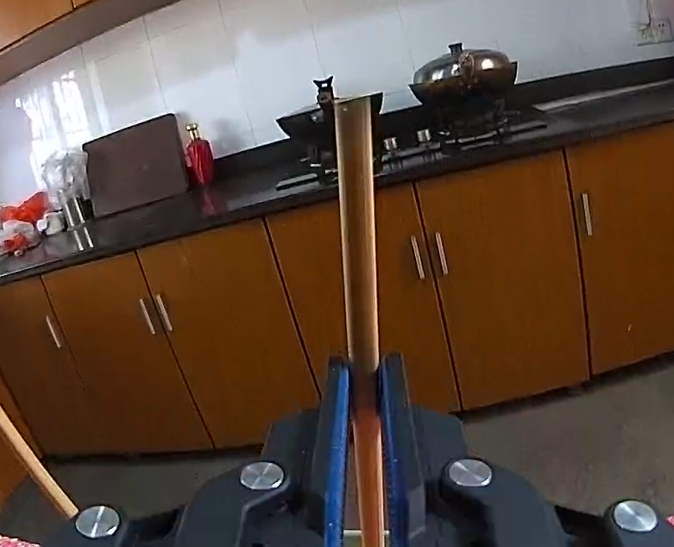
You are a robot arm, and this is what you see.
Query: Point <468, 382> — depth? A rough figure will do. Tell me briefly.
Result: Maybe 1.4 m.
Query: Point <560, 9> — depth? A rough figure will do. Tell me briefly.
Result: Maybe 1.5 m.
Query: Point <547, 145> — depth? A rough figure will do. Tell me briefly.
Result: Maybe 1.2 m.
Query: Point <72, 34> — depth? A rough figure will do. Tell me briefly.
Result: Maybe 1.6 m.
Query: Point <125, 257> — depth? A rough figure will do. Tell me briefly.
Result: Maybe 1.4 m.
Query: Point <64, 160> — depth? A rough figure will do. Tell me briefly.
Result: Maybe 1.8 m.
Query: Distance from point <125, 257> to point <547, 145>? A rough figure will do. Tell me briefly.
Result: roughly 1.1 m
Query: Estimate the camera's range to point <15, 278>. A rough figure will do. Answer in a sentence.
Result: It's about 1.5 m away.
